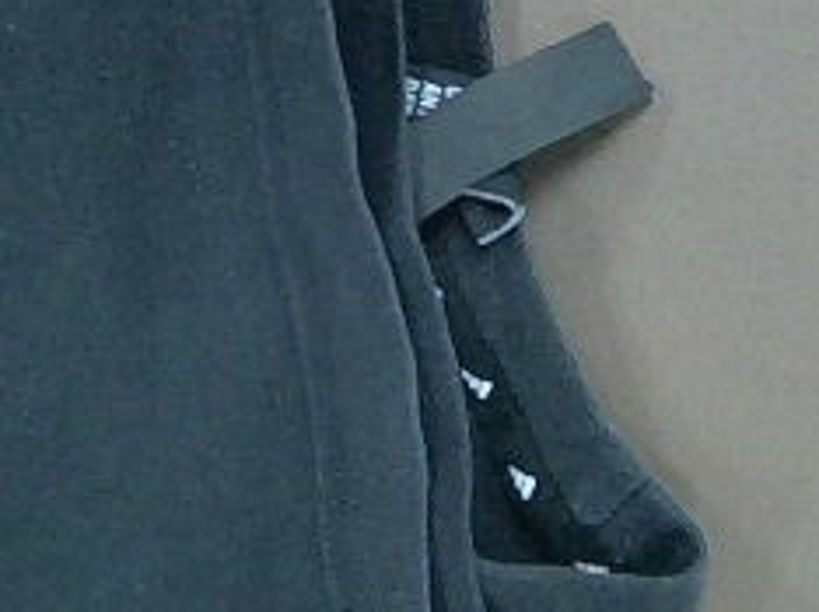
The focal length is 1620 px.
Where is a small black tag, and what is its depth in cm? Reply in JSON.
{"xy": [533, 117], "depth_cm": 27.9}
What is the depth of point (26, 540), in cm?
30.9
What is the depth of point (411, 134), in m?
0.281
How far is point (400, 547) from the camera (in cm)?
28.6
